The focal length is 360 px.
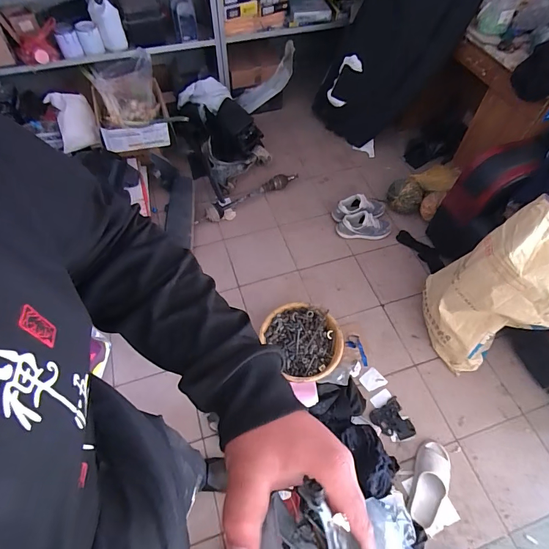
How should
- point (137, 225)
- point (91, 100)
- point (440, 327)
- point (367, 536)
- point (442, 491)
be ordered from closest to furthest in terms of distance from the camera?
1. point (367, 536)
2. point (137, 225)
3. point (442, 491)
4. point (440, 327)
5. point (91, 100)

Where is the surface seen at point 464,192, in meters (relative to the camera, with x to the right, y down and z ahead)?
(0.864, -0.370, 1.622)

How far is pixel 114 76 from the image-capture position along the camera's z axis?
170.5 cm

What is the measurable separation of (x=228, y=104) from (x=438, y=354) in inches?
64.48

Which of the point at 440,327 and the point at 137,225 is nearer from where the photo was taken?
the point at 137,225

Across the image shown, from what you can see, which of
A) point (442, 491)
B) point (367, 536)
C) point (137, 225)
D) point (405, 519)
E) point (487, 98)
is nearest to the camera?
point (367, 536)

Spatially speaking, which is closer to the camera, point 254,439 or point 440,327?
point 254,439

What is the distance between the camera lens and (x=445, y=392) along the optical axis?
142.5cm

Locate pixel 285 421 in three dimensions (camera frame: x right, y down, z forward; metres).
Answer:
(0.009, 0.119, 0.290)

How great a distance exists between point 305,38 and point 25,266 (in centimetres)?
227.6

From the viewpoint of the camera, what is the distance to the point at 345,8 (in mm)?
1994

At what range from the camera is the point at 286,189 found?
1.926 meters

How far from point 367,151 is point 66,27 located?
5.435ft

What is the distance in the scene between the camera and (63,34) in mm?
1694

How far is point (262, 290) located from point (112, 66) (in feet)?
4.268

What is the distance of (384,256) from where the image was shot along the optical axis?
1.773 metres

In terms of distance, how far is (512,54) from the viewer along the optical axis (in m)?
1.495

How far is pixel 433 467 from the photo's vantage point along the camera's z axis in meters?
1.222

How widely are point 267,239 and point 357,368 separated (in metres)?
0.778

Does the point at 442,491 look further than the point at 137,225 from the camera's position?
Yes

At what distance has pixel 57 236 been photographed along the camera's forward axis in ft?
0.851

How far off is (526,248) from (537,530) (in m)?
0.943

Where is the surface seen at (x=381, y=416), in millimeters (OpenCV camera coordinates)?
(412, 543, 1372)
